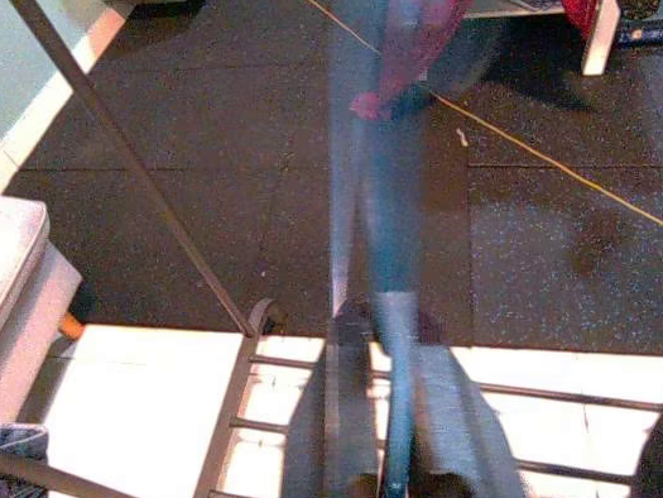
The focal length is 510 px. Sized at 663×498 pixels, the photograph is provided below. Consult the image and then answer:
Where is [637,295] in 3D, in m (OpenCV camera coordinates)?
(0.570, 0.086, 0.941)

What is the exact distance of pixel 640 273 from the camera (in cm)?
96.6

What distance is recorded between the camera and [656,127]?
1179 millimetres

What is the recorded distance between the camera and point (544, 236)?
1.043 metres

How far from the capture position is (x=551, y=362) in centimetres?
89.9

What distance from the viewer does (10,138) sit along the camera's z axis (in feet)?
4.506

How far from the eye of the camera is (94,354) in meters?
1.022

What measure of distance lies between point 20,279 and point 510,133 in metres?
1.064

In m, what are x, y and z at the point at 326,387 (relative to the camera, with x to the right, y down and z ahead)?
(-0.001, 0.021, 0.079)

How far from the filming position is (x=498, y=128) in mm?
1244

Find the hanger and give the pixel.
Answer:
(378, 266)

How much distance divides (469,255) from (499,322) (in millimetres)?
158

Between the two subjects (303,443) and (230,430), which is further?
(230,430)

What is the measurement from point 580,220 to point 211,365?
80.0cm

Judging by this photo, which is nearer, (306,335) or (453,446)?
(453,446)

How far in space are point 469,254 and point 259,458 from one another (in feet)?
1.820

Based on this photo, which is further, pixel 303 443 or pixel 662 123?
pixel 662 123

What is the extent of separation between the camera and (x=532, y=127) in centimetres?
123.1
